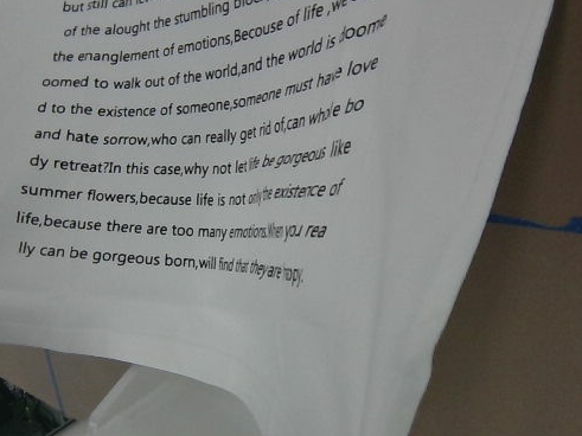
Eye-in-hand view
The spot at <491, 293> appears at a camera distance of 35.8 cm.
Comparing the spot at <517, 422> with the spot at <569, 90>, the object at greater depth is the spot at <517, 422>.
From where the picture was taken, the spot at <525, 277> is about 34.1 cm away.
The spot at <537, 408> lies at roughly 36.4 cm from the camera.
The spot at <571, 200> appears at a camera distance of 31.0 cm.
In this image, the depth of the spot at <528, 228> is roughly 33.0 cm.
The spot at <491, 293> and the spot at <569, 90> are 13.7 cm apart.
